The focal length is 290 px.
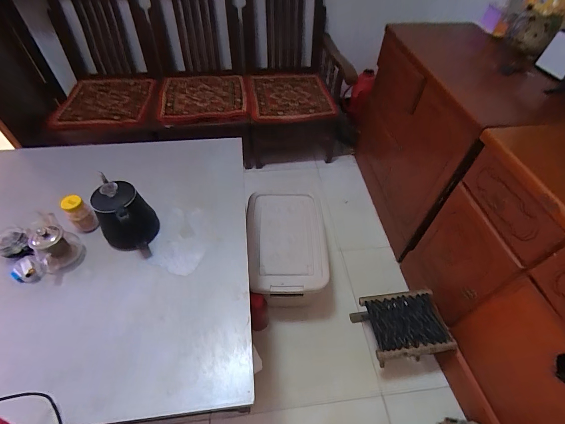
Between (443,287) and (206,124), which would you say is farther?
(206,124)

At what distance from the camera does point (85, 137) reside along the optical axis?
4.589ft

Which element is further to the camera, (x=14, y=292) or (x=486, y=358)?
(x=486, y=358)

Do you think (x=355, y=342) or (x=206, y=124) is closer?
(x=355, y=342)

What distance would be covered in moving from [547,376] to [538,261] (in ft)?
1.73

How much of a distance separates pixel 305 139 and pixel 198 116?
1.852 feet

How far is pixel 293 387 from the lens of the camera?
3.333ft

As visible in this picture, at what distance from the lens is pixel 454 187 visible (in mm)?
936

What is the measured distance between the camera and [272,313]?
115.1 centimetres

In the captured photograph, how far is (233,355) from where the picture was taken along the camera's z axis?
0.63 m

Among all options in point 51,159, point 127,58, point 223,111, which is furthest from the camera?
point 127,58

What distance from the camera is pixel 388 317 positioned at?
39.69 inches

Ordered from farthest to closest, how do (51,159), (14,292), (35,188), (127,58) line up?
1. (127,58)
2. (51,159)
3. (35,188)
4. (14,292)

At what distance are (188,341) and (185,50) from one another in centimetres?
174.7

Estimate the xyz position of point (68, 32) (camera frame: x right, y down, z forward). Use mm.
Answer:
(-1085, -914, 1476)

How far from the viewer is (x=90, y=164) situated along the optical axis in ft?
3.18

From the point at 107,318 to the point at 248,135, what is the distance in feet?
3.50

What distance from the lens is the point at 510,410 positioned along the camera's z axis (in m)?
0.99

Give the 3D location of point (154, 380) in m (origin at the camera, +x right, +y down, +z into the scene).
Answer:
(-0.268, 0.352, 0.608)

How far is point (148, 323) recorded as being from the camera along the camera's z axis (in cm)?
68.5

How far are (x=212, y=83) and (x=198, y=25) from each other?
289 millimetres

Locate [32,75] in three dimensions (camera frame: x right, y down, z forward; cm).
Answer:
(-143.9, -78.7, 167.2)

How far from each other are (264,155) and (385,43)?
0.79 m
